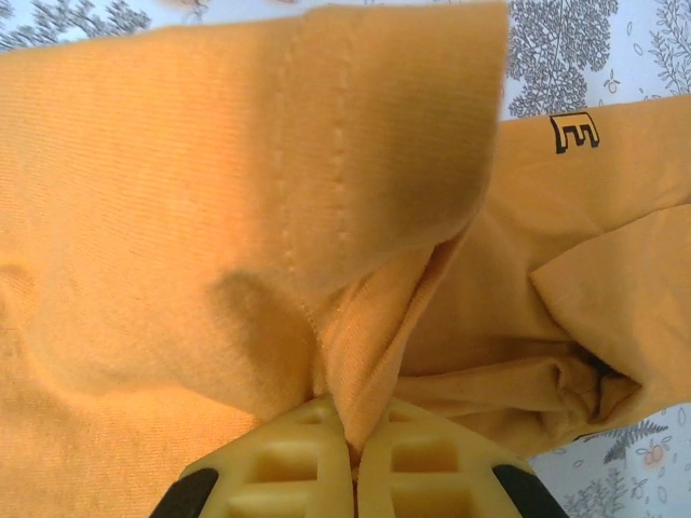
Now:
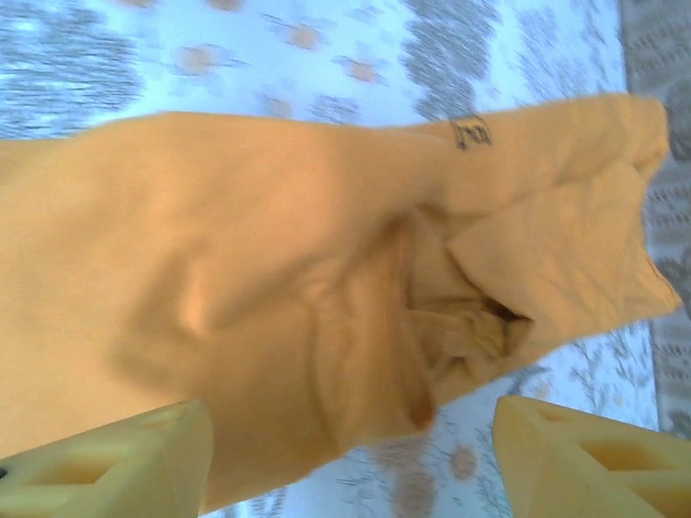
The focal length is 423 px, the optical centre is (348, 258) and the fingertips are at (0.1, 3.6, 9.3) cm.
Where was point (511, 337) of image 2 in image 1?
[604, 396]
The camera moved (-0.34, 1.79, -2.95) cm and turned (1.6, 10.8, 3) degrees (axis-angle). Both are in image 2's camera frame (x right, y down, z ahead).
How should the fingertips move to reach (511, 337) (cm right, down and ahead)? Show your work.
In image 1: (604, 396)
Lens distortion: small
Corrected for the turn = (604, 396) rotated by (-1.6, -10.8, -3) degrees = (513, 386)
Disparity in y = 386 − 337 = 49 px
Pixels from centre = 386 − 258 = 128 px
Depth = (focal length × move down − pixels from centre × move ahead) ÷ disparity = (423 × 1.79 − 128 × (-2.95)) ÷ 49 = (757.17 − (-377.6)) ÷ 49 = 1134.77 ÷ 49 = 23.2 cm
Right of the camera = (x − centre x) × depth ÷ focal length = (511 − 348) × 23.2 ÷ 423 = 8.9 cm
Down from the camera = (y − centre y) × depth ÷ focal length = (337 − 258) × 23.2 ÷ 423 = 4.3 cm
From the fingertips = (right, down, depth) − fingertips = (8.9, 4.3, 23.2) − (0.1, 3.6, 9.3) = (8.8, 0.7, 13.9) cm
Between the fingers? no
